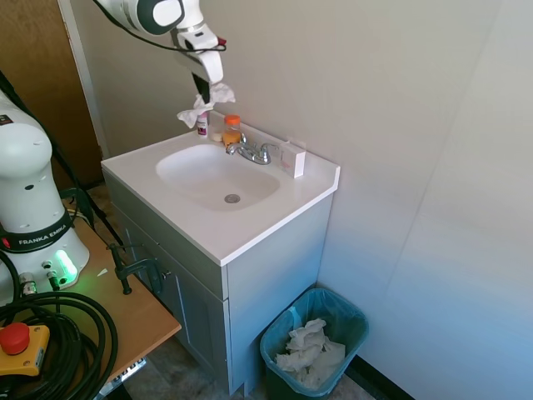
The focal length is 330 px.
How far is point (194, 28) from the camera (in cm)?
75.4
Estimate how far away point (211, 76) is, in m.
0.786
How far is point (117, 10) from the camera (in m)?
0.698
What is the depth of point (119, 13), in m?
0.700
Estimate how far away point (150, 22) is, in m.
0.668
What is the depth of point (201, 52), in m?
0.759
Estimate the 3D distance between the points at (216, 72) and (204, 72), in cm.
3.6
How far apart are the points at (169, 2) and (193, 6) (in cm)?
7.3
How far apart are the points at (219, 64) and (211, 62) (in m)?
0.020
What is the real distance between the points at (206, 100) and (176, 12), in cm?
26.1
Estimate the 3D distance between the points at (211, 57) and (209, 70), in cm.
2.8
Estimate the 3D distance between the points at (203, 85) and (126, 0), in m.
0.264
